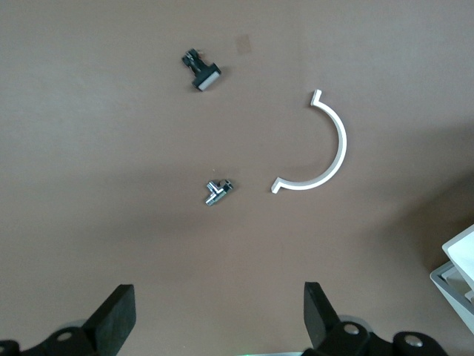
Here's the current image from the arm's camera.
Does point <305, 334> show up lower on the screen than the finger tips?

Yes.

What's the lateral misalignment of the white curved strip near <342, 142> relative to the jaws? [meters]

Right by 0.189m.

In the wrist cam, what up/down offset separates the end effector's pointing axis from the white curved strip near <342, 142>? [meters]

Up by 0.099m.

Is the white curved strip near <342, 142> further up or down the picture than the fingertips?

Up.

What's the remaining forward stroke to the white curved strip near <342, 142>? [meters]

0.345m.

